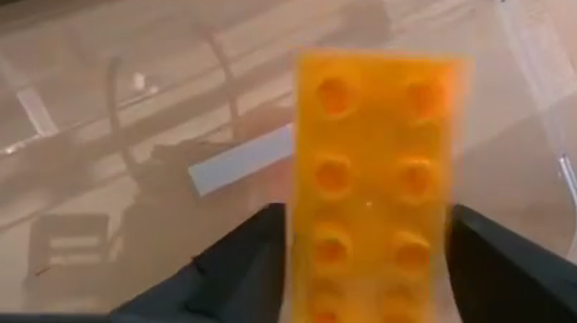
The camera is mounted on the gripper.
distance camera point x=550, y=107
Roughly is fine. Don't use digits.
six inches
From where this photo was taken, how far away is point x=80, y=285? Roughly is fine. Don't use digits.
five inches
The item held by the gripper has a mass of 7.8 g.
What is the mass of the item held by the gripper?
7.8 g
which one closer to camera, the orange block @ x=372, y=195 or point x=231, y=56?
the orange block @ x=372, y=195
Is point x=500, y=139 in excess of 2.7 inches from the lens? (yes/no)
yes
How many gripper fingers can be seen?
Two
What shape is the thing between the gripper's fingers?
It is a rectangular block with two rows of round studs.
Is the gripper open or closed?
Closed around an object
